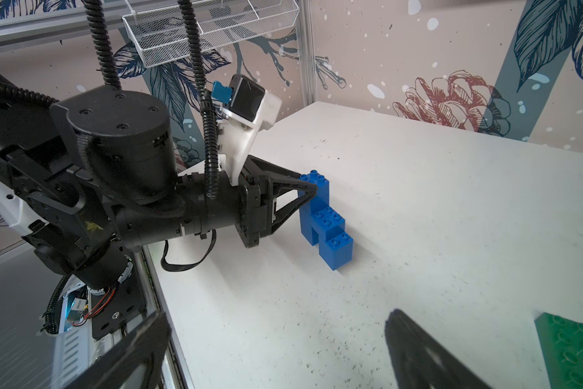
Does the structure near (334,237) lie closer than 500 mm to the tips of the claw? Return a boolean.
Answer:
true
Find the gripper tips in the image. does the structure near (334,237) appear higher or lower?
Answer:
higher
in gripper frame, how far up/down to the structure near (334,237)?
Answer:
87 mm down
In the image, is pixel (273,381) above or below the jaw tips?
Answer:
below
